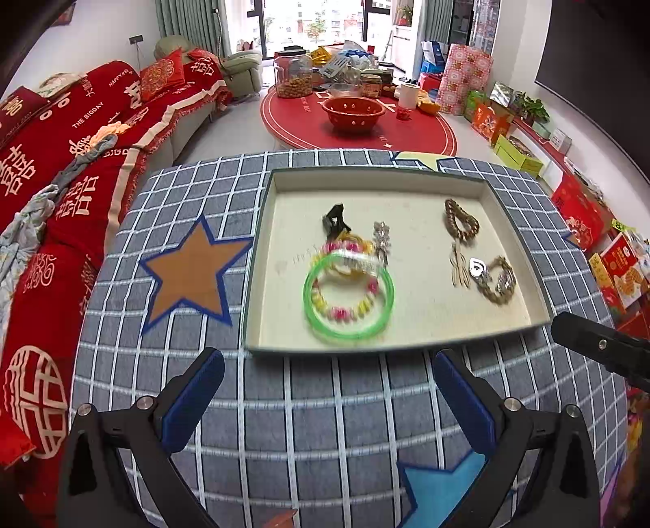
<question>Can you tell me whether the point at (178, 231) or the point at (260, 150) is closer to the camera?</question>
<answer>point at (178, 231)</answer>
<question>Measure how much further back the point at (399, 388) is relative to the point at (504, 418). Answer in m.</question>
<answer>0.12</answer>
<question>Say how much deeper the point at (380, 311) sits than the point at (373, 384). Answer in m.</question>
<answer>0.03</answer>
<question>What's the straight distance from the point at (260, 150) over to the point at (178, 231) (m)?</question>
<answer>1.31</answer>
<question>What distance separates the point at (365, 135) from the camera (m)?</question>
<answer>0.61</answer>
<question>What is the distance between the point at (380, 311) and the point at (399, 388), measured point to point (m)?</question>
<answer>0.07</answer>
